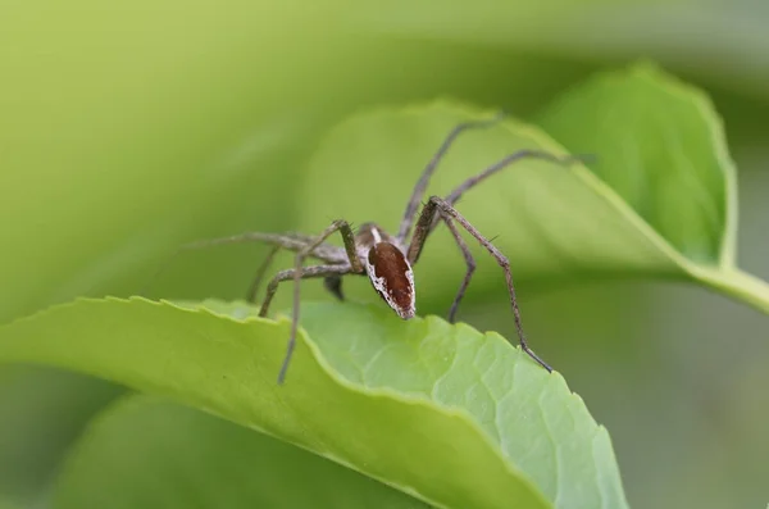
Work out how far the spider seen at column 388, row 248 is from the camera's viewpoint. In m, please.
0.132 m
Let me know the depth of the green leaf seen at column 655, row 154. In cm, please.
12.9 cm
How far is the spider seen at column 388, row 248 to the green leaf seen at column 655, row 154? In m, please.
0.027 m
